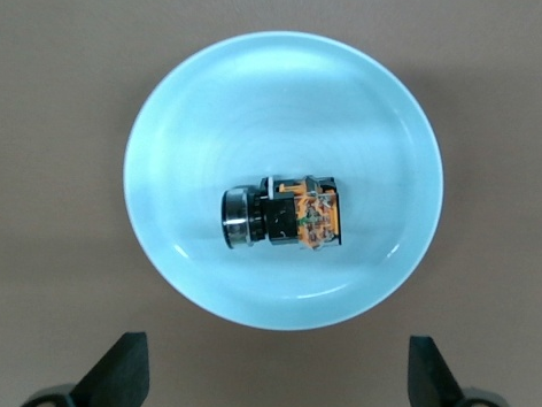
i need the depth for the point at (235, 227)
Tell me briefly.

Depth: 25.8 centimetres.

Depth reading at the switch @ (283, 214)? Answer in a sentence.

The switch @ (283, 214) sits about 25.5 centimetres away.

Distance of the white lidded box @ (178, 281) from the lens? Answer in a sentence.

I can't tell, because I don't see any white lidded box.

Give the depth of the point at (501, 198) relative to the camera. Tell me briefly.

About 27.0 centimetres from the camera.

Can you measure the point at (320, 138) to the plate @ (285, 97)? Tell me briefly.

Around 3.3 centimetres, point to point.

